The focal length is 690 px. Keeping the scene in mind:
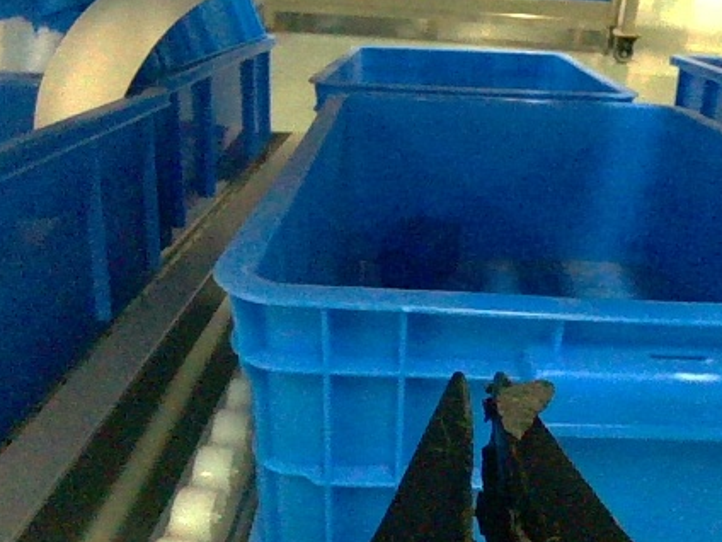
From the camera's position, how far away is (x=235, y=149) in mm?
910

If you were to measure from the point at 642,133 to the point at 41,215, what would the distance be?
48.7 cm

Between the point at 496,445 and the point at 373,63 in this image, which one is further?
the point at 373,63

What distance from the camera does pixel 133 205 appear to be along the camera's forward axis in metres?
0.577

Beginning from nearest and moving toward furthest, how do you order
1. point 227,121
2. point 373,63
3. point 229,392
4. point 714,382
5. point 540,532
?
point 540,532 < point 714,382 < point 229,392 < point 227,121 < point 373,63

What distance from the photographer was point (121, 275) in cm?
56.3

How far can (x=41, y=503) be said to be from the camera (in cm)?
35.0

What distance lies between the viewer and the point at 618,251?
2.125ft

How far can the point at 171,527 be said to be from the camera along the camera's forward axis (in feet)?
1.208

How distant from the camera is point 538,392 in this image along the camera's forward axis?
3.70 inches

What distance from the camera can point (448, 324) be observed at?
0.231 metres

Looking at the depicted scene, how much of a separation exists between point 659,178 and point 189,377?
435 millimetres

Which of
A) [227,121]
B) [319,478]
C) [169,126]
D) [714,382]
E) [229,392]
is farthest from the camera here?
[227,121]

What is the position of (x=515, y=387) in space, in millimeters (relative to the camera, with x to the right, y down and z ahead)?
(21, 16, 95)

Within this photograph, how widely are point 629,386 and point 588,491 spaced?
15.7cm

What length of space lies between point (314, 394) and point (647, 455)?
0.127 metres

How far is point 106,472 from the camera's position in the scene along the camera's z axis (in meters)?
0.401

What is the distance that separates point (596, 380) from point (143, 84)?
510 mm

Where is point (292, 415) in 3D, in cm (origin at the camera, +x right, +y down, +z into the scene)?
(-2.5, 5.2, 25.6)

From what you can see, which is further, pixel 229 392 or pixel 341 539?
pixel 229 392

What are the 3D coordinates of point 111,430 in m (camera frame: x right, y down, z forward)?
(-0.142, 0.091, 0.413)

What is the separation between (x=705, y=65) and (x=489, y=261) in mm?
491

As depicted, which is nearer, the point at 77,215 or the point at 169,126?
the point at 77,215
